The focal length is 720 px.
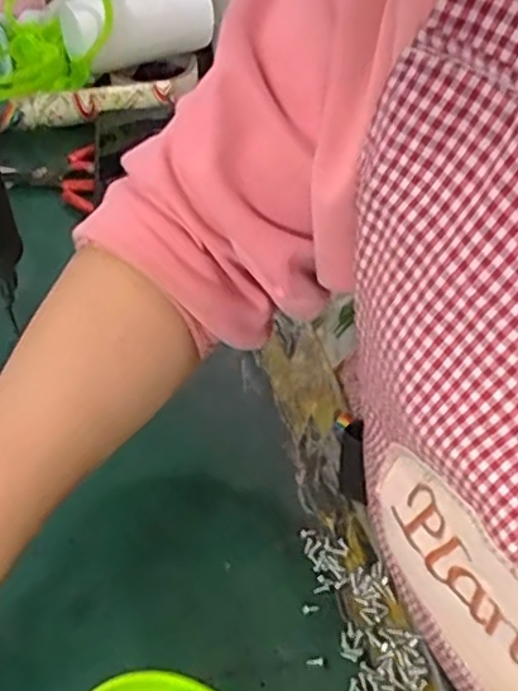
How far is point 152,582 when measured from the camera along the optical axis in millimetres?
363

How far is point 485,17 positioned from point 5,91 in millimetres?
495

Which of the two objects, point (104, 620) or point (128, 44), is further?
point (128, 44)

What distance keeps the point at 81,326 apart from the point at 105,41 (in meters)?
0.454

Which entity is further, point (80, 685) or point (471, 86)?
point (80, 685)

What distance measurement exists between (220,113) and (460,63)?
0.103m

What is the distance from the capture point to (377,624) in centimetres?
35.7

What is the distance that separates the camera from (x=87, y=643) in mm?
340

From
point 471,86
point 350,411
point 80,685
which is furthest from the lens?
point 350,411

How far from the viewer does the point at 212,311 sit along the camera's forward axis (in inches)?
13.09

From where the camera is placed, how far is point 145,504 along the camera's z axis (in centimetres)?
39.5

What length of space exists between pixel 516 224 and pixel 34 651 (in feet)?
0.941

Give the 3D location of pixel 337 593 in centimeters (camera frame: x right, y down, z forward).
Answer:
(4.0, 13.0, 36.8)

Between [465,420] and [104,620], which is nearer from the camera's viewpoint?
[465,420]

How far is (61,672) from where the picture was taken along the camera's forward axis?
12.96 inches

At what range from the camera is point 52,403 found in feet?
0.972

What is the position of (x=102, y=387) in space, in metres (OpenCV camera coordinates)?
(-0.069, 0.019, 0.308)

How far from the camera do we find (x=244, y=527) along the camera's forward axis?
0.392 meters

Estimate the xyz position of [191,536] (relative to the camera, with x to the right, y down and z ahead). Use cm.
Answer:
(-3.8, 10.6, 38.4)

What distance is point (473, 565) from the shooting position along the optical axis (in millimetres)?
248

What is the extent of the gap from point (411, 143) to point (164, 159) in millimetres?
128

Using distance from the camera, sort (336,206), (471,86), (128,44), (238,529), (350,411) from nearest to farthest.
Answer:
(471,86), (336,206), (238,529), (350,411), (128,44)

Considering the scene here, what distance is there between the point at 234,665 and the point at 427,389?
186mm
